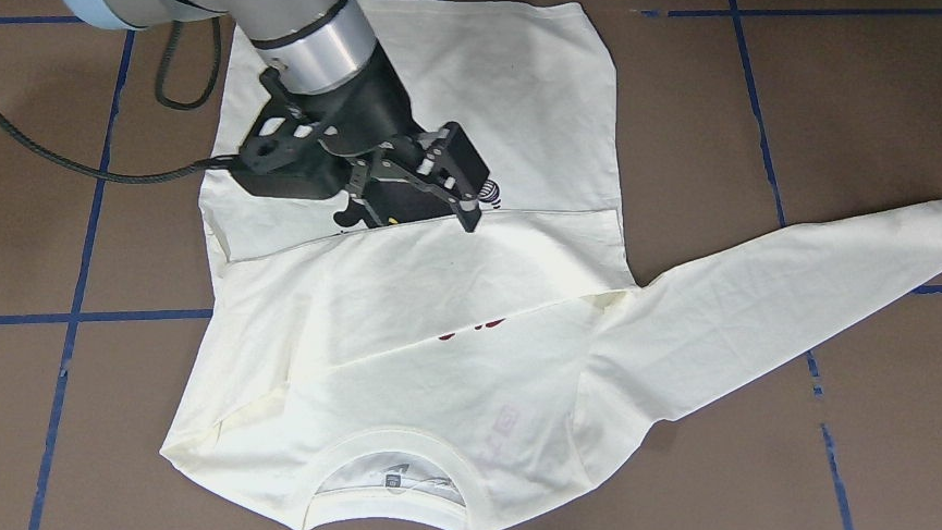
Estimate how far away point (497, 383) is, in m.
0.795
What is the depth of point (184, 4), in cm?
47.4
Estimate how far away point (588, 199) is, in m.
0.893
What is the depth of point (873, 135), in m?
0.958
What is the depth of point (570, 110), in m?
0.941
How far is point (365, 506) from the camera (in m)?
0.742
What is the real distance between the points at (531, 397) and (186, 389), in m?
0.358
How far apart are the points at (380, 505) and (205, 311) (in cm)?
28.1
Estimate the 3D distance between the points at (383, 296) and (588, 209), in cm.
25.9
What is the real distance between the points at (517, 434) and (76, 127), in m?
0.638
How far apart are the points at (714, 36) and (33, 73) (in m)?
0.874
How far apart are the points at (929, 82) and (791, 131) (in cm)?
21.3
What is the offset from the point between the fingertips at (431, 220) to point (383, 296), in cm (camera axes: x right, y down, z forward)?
-6.9, 8.8, 18.9
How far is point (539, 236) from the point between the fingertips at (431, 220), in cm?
23.4
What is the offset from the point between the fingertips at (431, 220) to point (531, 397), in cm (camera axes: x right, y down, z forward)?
9.3, 18.9, 14.7
